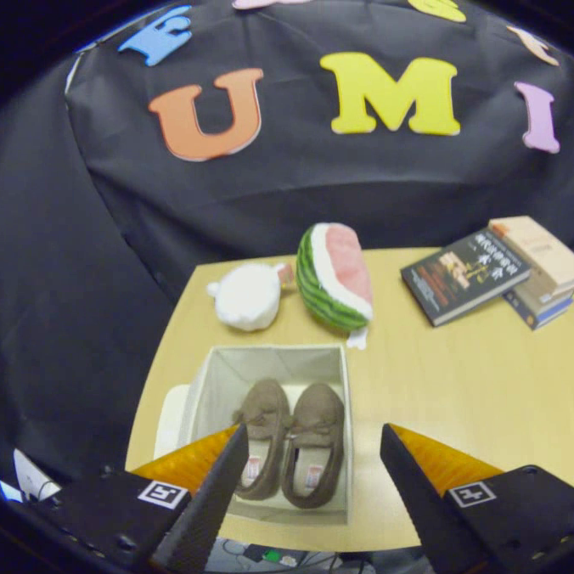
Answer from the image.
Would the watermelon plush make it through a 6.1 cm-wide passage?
no
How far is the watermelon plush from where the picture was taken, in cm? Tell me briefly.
Maybe 50.7 cm.
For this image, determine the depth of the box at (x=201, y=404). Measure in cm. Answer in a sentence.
It's roughly 30.2 cm from the lens.
